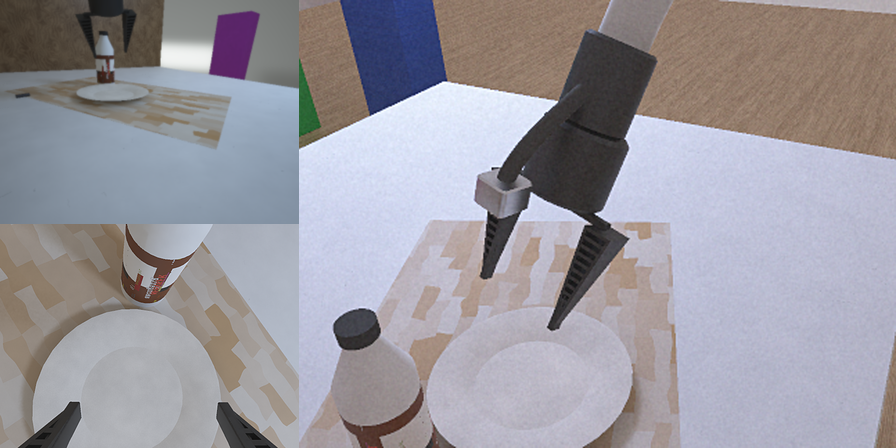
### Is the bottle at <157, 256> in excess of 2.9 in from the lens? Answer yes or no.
Yes.

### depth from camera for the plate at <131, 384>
It's 8.8 in away.

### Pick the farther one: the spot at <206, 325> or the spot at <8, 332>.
The spot at <206, 325>, I'd say.

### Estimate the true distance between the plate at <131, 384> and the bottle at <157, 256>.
I get 5.7 in.

